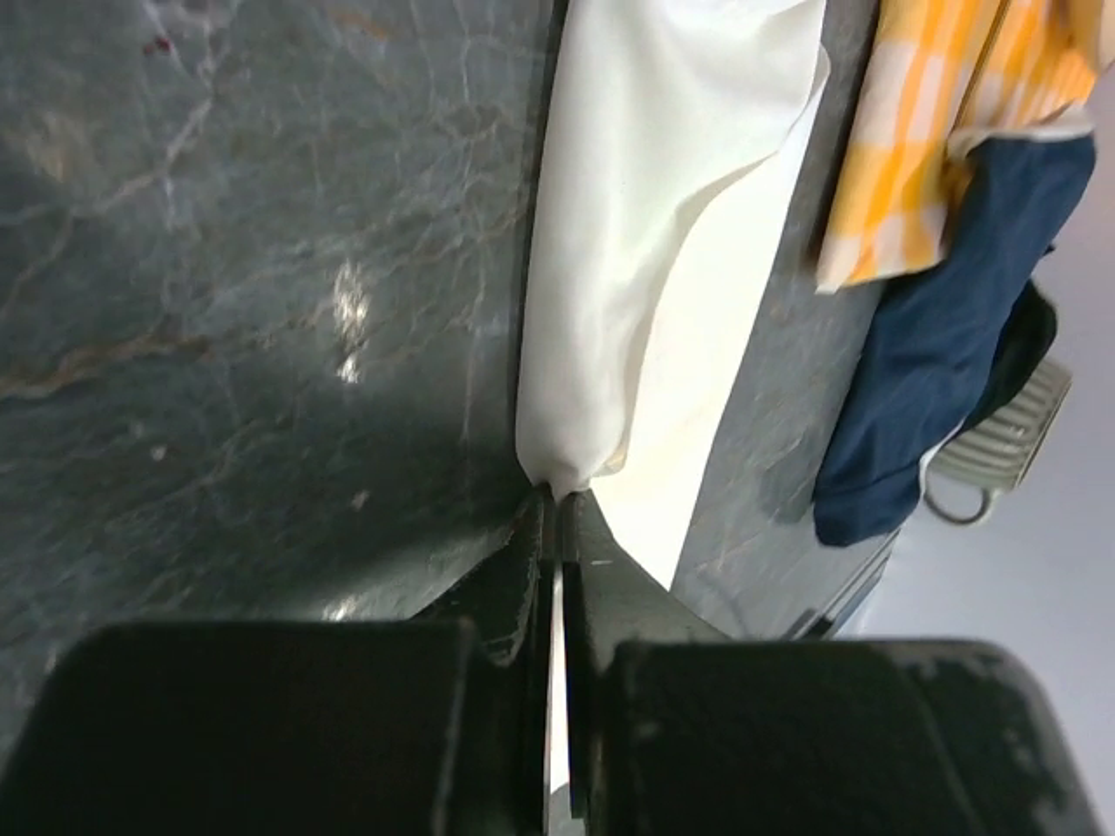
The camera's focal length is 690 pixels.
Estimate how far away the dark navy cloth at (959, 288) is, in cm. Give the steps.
Real size ≈ 20.1 cm
Opposite edges: (832, 544), (1033, 142)
Size in pixels = sqrt((1033 - 832)^2 + (544 - 142)^2) = 449 px
Distance from the camera = focal length * real size / size in pixels = 690 * 20.1 / 449 = 30.9 cm
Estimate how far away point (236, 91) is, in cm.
7.4
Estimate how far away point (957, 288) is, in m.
0.292
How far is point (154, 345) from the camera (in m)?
0.078
